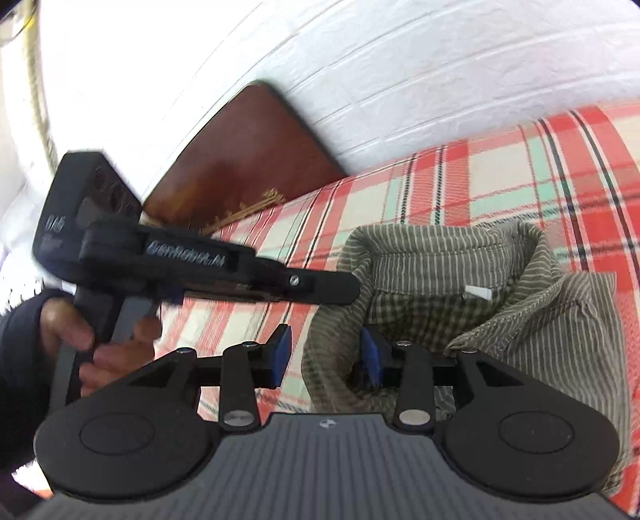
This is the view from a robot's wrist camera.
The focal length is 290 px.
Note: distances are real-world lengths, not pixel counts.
Going straight from point (179, 375) to point (175, 119) covers 0.654 meters.
Taking depth into account, point (498, 143) and point (275, 251) are 0.392 meters apart.
Seen from the camera, point (498, 143) lies at a depth of 0.293 meters.
The photo places point (270, 139) at a depth of 0.498 meters.
Point (275, 251) appears at a camera distance of 0.522 meters.
The direct distance between point (270, 139) and point (415, 107) works out to 0.259 meters.
The z-distance from the camera to point (415, 107) is 0.372 meters.
Of point (360, 48) and point (175, 119), nearest the camera position is point (360, 48).
